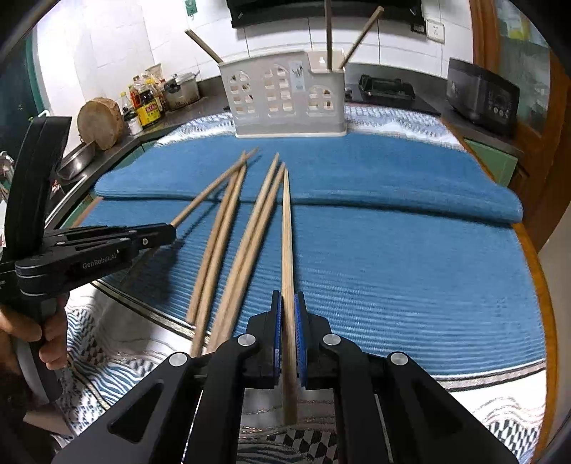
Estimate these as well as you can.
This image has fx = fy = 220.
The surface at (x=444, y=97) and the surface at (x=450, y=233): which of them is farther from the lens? The surface at (x=444, y=97)
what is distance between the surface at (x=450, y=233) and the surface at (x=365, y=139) 195 mm
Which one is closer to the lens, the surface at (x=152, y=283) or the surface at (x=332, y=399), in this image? The surface at (x=332, y=399)
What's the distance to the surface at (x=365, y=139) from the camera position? 288 mm
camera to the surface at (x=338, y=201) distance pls 203 mm
